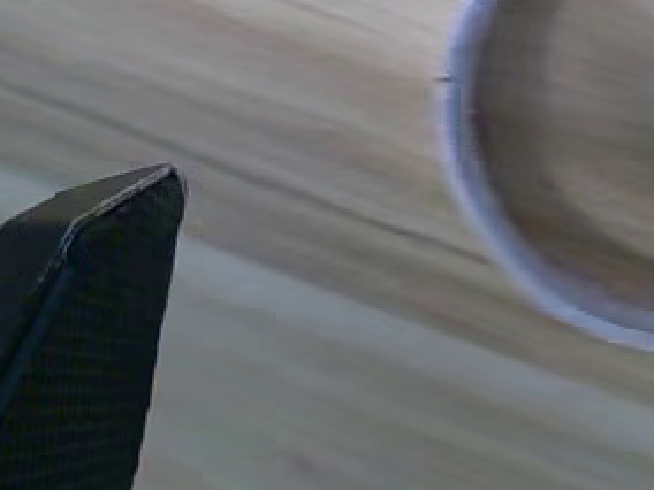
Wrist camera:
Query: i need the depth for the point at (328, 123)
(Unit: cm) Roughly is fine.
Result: 18
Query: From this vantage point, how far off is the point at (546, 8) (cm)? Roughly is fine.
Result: 17
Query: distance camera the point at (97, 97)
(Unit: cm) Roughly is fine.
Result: 19
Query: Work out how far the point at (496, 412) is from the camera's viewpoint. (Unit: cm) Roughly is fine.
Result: 18
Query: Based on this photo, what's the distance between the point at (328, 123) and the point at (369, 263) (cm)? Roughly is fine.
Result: 3
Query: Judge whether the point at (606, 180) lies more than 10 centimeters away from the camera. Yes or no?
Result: Yes.
